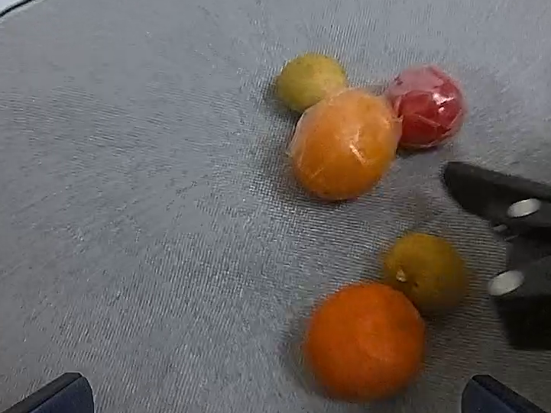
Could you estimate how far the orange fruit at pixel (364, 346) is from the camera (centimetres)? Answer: 15.9 centimetres
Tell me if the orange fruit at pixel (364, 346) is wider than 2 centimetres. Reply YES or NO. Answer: YES
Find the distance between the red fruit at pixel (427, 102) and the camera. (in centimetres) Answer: 19.5 centimetres
